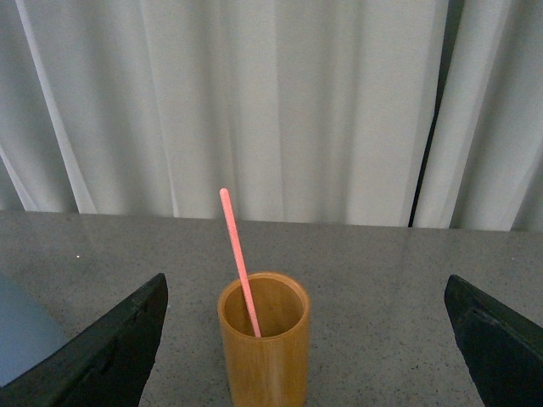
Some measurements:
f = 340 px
Is the holder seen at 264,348 still farther away than 40 mm along the line the tool tip is pointing?
Yes.
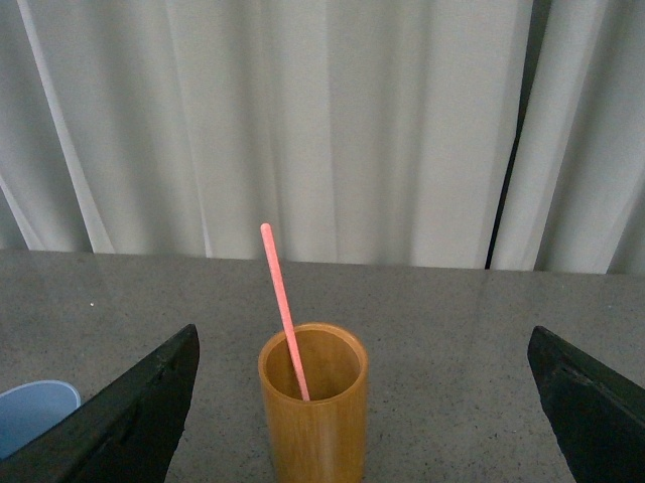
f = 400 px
Is the cup seen at 29,412 still farther away than 60 mm along the line the tool tip is pointing?
Yes.
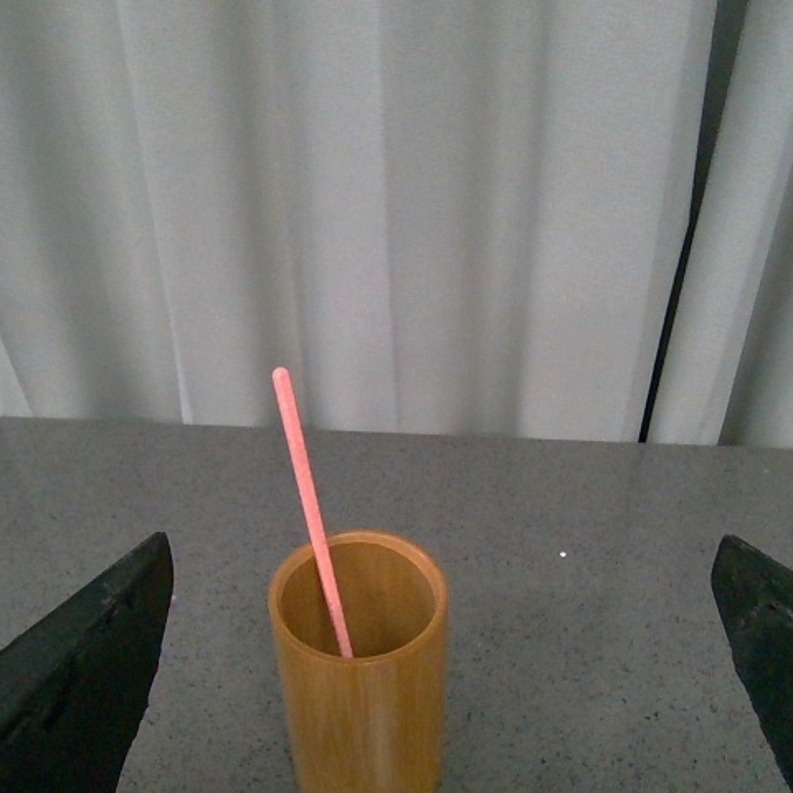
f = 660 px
Is the chopstick still farther away than 100 mm along the line the tool tip is pointing?
Yes.
